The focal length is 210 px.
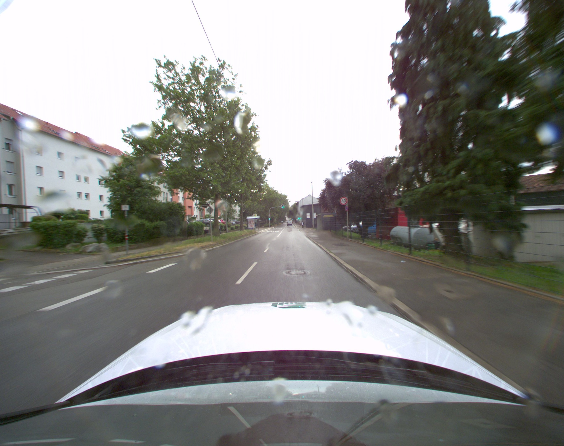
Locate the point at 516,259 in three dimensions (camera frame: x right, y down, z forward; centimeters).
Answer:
(863, 140, 791)

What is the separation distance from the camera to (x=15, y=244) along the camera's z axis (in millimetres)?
13818

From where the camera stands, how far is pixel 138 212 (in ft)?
63.9

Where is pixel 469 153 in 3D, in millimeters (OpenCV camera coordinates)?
(5722, -2103, 6564)

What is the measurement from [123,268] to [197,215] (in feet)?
234

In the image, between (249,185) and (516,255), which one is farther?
(249,185)

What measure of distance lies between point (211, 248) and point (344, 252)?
785 cm

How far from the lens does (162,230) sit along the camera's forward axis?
19.5 meters

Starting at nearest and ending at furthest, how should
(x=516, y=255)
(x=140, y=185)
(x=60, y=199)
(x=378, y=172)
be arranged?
(x=516, y=255) → (x=378, y=172) → (x=140, y=185) → (x=60, y=199)

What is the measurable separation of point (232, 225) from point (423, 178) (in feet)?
143

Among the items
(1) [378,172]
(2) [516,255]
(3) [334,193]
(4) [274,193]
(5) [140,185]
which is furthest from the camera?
(4) [274,193]

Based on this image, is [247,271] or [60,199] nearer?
[247,271]

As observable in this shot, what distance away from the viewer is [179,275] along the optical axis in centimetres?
645

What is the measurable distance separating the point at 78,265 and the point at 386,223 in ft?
65.7

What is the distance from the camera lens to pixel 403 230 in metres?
12.8

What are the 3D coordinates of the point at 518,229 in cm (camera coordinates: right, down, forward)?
(867, 30, 788)

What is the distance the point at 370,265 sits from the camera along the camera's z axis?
666cm

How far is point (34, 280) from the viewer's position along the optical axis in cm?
691

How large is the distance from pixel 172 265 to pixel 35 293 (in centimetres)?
340

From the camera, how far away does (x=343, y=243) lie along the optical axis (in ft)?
43.1

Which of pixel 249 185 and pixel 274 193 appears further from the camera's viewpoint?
pixel 274 193

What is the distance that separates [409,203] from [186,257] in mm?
9814

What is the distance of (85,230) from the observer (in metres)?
14.6
